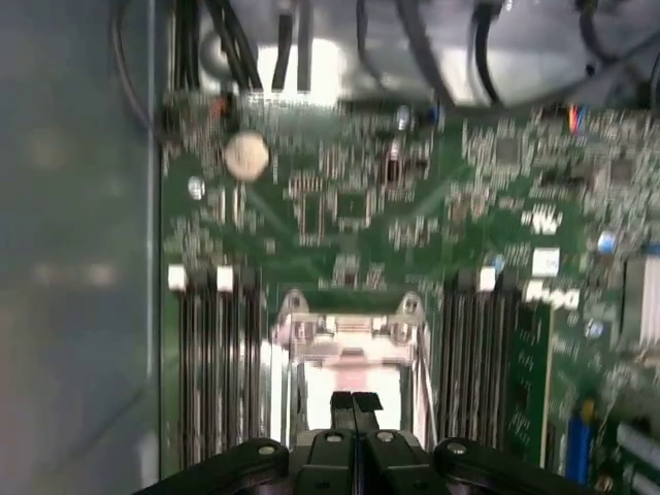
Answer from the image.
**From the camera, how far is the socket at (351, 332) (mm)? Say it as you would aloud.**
One hundred ninety-two millimetres

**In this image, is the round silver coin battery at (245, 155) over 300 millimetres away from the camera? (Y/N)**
N

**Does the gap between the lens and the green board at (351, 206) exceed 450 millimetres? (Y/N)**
N

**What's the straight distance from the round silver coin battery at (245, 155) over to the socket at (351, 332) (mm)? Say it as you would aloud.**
Ninety-five millimetres

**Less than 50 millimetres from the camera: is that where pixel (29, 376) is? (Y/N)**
N

